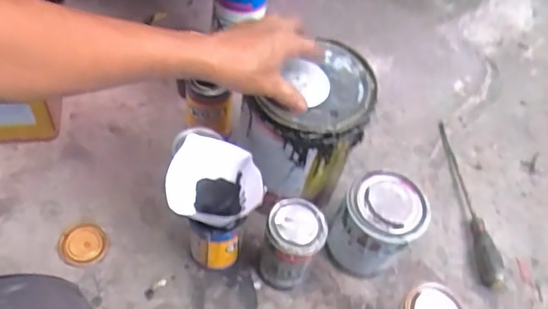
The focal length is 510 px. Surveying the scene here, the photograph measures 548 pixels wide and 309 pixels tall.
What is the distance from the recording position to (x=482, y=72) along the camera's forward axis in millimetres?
987

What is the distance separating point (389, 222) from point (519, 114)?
0.449m

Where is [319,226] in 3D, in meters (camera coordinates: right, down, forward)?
(0.054, 0.087, 0.619)

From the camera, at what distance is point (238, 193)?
0.629 metres

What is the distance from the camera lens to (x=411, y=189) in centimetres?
66.4

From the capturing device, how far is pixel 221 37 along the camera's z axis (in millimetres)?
508

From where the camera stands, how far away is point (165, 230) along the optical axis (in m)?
0.727

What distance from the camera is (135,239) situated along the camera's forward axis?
710 mm

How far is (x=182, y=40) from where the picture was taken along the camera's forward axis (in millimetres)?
479

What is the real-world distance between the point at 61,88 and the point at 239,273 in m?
0.390

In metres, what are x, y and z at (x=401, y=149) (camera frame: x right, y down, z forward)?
(0.213, -0.008, 0.878)

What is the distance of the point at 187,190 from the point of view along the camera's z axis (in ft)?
1.969

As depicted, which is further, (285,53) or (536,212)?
(536,212)

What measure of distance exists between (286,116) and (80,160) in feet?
1.215

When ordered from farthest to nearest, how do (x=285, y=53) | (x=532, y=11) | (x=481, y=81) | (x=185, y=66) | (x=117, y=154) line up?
(x=532, y=11) → (x=481, y=81) → (x=117, y=154) → (x=285, y=53) → (x=185, y=66)

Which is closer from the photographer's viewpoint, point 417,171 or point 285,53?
point 285,53

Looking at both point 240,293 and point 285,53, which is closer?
point 285,53

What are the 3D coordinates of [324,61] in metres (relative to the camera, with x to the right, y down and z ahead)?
(0.063, -0.118, 0.658)

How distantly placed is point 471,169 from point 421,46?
0.280m

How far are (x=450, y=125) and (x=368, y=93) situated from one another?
33.2cm

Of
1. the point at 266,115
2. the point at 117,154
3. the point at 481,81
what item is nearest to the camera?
the point at 266,115

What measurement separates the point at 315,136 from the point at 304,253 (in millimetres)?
137

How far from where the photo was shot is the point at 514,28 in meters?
1.076
